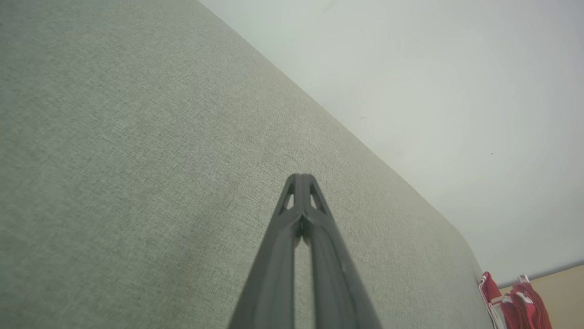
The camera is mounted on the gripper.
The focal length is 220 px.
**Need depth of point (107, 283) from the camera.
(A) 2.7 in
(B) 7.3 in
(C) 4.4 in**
C

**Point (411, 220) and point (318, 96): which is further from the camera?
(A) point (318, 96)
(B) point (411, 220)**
A

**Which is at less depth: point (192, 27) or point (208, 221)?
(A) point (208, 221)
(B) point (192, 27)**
A

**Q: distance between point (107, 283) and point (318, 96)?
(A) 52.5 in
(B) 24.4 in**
B

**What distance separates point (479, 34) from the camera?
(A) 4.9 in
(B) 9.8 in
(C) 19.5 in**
C

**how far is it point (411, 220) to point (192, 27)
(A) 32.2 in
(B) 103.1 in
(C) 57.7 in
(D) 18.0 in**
D

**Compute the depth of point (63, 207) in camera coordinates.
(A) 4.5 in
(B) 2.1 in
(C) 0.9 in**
A

